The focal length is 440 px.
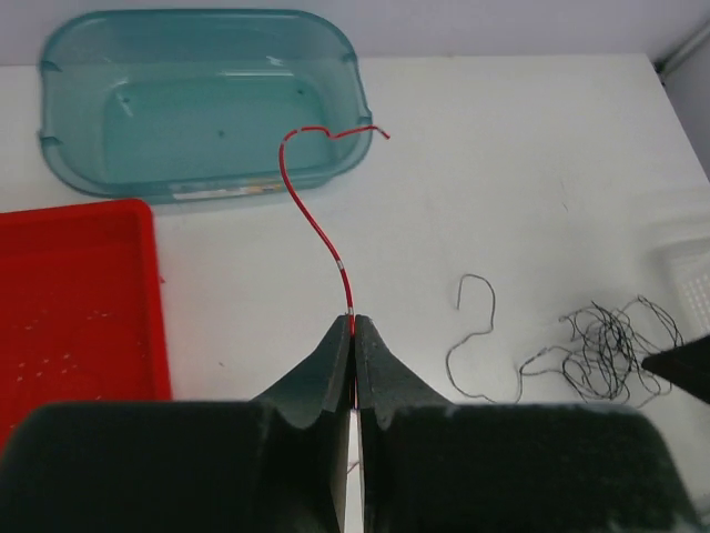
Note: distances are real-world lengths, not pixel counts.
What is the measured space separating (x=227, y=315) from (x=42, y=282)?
20.5 centimetres

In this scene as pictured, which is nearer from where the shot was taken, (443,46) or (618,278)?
(618,278)

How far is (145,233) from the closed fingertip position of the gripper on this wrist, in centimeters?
37.0

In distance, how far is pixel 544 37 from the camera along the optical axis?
70.9cm

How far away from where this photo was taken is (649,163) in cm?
71.4

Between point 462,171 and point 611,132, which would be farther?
point 611,132

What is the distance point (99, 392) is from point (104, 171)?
0.859 feet

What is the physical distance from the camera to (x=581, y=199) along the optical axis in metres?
0.662

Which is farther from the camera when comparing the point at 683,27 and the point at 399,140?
the point at 683,27

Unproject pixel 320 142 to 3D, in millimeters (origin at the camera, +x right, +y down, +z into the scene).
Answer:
(-52, -181, 604)

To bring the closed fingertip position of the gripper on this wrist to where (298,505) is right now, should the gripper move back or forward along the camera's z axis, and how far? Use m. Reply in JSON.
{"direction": "back", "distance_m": 0.099}

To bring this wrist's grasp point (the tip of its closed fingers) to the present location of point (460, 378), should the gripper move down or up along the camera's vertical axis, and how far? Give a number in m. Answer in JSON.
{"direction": "down", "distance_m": 0.111}

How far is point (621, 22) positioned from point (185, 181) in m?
0.739

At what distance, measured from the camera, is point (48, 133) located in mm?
455

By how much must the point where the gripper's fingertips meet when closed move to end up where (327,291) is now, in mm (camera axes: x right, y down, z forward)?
(-35, 5, 391)

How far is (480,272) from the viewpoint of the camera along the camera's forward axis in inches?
23.14

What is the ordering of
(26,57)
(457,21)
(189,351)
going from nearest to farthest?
(189,351) < (26,57) < (457,21)

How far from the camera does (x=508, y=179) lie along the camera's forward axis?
25.51 inches

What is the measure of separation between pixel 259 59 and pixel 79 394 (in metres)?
0.475

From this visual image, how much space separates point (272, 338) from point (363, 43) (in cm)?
45.4

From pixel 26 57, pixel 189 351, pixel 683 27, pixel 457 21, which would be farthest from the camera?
pixel 683 27

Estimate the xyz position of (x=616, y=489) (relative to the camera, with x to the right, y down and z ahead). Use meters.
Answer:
(0.018, 0.015, 0.029)

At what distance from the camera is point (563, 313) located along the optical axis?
0.590m

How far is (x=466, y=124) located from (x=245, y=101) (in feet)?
1.081

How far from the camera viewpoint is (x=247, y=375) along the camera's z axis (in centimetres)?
49.1

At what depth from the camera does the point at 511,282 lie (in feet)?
1.939

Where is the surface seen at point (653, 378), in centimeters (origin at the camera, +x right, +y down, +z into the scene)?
(40.1, 14.1, 58.2)
